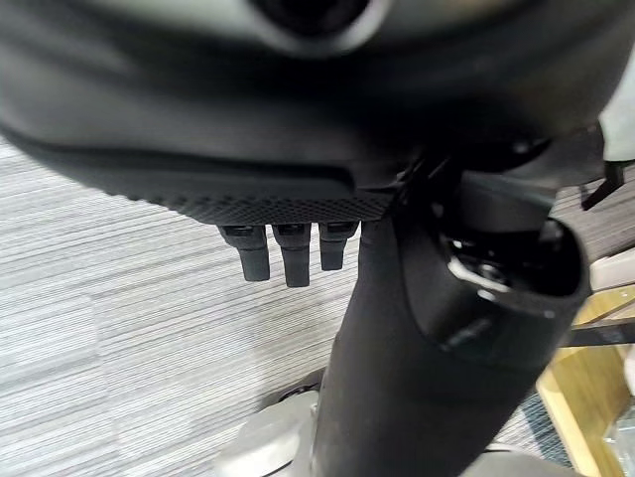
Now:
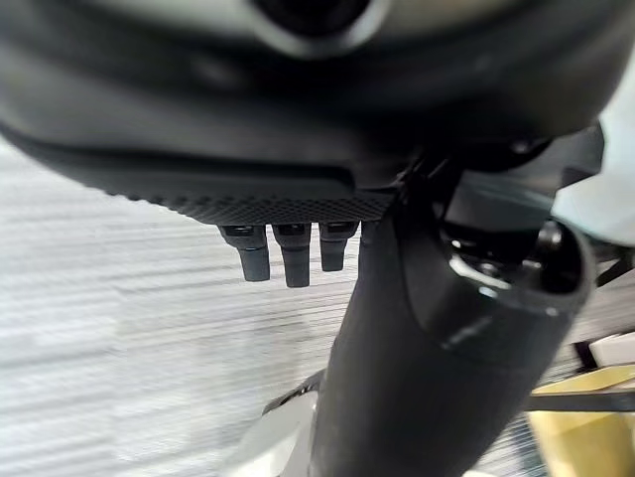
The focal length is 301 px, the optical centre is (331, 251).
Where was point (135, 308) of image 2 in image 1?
[110, 311]
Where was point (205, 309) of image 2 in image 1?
[184, 300]
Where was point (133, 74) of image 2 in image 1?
on the gripper
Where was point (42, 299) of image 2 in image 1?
[12, 317]
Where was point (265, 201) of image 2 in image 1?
on the gripper
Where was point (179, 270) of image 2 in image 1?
[148, 265]
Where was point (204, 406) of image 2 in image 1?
[202, 395]
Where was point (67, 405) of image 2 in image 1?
[65, 416]
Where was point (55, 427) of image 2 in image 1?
[57, 438]
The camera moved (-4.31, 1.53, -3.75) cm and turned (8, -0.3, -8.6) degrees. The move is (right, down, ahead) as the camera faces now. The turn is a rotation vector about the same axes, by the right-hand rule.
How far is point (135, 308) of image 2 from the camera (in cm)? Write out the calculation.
Same point in image 1: (110, 311)
Lens distortion: small
Corrected for the turn = (110, 311) rotated by (-8, 0.3, 8.6) degrees = (96, 321)
Disparity in x = 96 − 135 = -39 px
Pixels from centre = 96 − 331 = -235 px
Depth = (focal length × move right − pixels from centre × move ahead) / disparity = (301 × (-4.31) − (-235) × (-3.75)) / (-39) = (-1297.31 − 881.25) / (-39) = -2178.56 / (-39) = 55.9 cm
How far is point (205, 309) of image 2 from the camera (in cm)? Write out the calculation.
Same point in image 1: (184, 300)
Lens distortion: small
Corrected for the turn = (184, 300) rotated by (-8, 0.3, 8.6) degrees = (173, 321)
Disparity in x = 173 − 205 = -32 px
Pixels from centre = 173 − 331 = -158 px
Depth = (focal length × move right − pixels from centre × move ahead) / disparity = (301 × (-4.31) − (-158) × (-3.75)) / (-32) = (-1297.31 − 592.5) / (-32) = -1889.81 / (-32) = 59.1 cm
